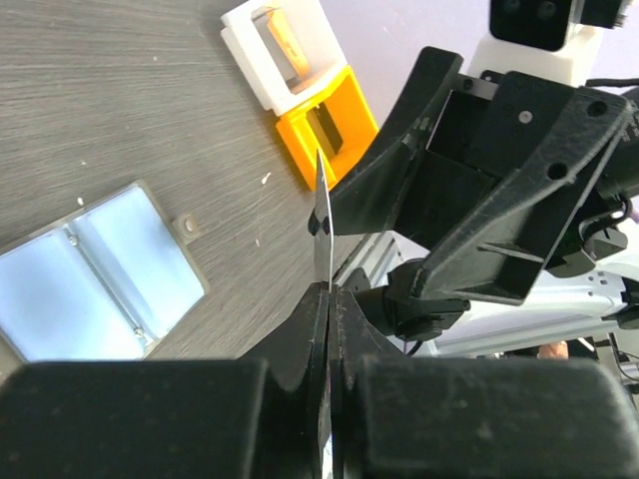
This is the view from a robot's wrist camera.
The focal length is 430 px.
From the viewpoint of this photo, the point at 289,119 is 51.4 centimetres away.
From the viewpoint of this photo, the point at 282,161 is 54.1 centimetres away.
From the viewpoint of this photo, the point at 126,20 is 37.6 centimetres away.
From the viewpoint of this photo, the point at 617,313 is 48.2 centimetres away.
From the viewpoint of this photo, the point at 210,268 is 37.5 centimetres away.
